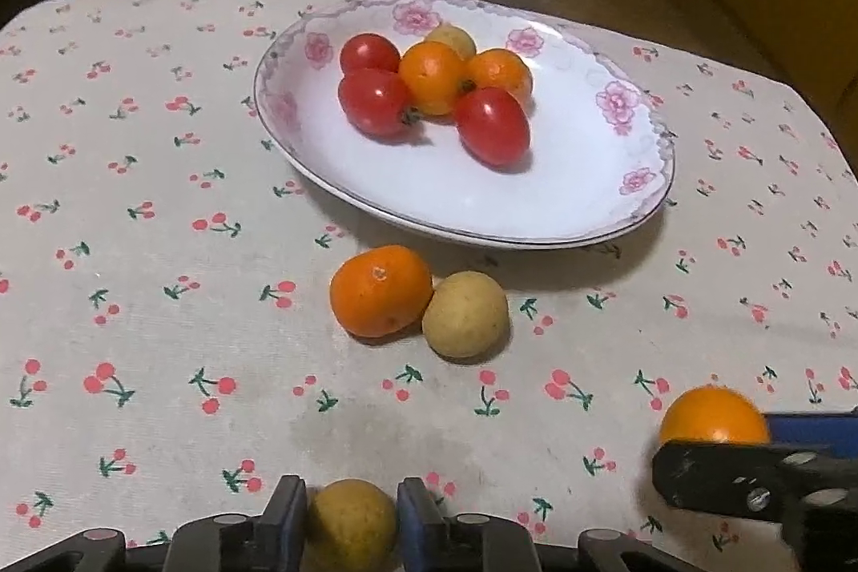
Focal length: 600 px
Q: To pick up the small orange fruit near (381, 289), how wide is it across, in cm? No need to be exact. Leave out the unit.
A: 3
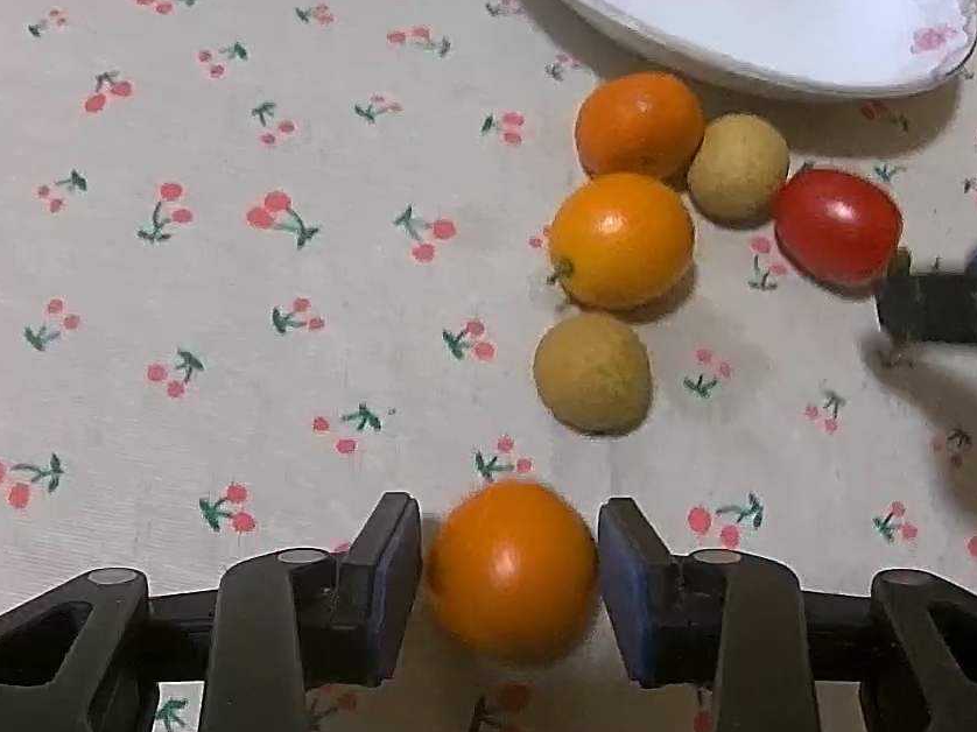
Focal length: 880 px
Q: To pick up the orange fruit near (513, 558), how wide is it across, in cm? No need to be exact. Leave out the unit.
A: 3
